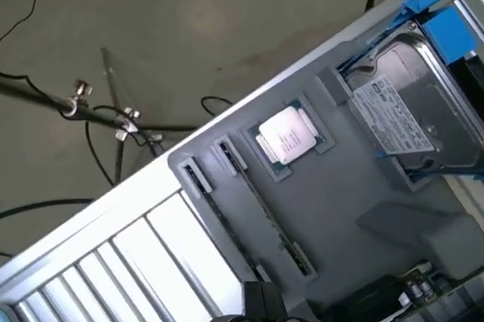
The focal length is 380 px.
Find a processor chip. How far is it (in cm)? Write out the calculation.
Location: (289, 133)
Edge pixels: (264, 151), (310, 120)
Size in the image = sqrt((310 - 264)^2 + (151 - 120)^2) = 55 px
Real size: about 4.9 cm
Distance from the camera = focal length * real size / size in the image = 380 * 4.9 / 55 = 33.9 cm
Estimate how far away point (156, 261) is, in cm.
35.7
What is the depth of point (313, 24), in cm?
125.7
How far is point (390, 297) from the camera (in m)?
0.274
